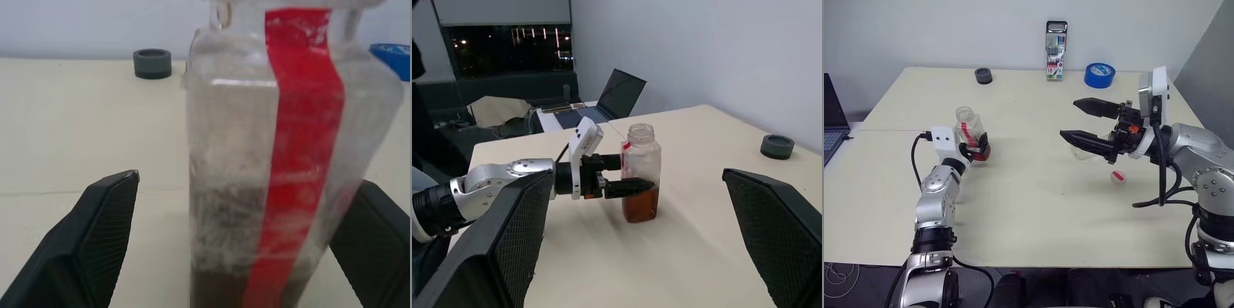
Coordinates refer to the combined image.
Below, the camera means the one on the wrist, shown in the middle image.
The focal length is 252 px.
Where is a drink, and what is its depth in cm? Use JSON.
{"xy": [640, 204], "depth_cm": 38.4}
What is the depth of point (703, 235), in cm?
37.6
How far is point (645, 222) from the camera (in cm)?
40.2
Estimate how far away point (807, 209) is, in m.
0.07
